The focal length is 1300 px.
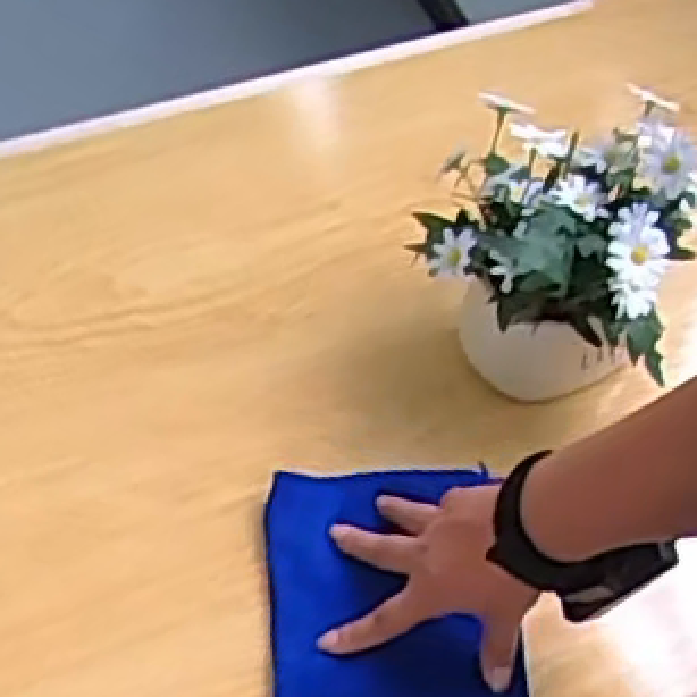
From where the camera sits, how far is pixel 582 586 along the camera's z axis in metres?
0.645

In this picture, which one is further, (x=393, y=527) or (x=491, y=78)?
(x=491, y=78)

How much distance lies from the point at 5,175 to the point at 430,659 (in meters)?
0.486

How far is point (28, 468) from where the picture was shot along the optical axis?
2.656 feet

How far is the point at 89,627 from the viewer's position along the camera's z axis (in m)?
0.742

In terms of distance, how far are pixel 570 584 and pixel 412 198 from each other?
0.386 metres

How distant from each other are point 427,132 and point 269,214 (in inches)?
5.86

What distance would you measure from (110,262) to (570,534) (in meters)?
0.428

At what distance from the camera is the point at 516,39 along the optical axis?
1044mm

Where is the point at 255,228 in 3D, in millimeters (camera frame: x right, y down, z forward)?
(-66, -86, 943)

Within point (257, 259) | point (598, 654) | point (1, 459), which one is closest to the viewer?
point (598, 654)

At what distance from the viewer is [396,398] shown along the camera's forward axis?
861 mm

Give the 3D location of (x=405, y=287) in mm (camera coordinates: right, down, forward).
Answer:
(39, -42, 884)

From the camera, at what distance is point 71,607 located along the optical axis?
29.55 inches

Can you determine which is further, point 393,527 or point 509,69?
point 509,69

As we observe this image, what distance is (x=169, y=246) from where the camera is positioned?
3.028 ft

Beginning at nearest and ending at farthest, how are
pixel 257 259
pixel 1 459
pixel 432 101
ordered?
pixel 1 459 < pixel 257 259 < pixel 432 101

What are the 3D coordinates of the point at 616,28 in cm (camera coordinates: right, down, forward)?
(22.0, -26.3, 105.5)

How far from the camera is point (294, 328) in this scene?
872 millimetres

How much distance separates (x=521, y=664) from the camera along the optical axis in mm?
704

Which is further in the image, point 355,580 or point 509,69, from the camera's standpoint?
point 509,69

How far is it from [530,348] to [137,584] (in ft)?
0.905

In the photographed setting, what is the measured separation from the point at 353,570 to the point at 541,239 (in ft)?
0.717
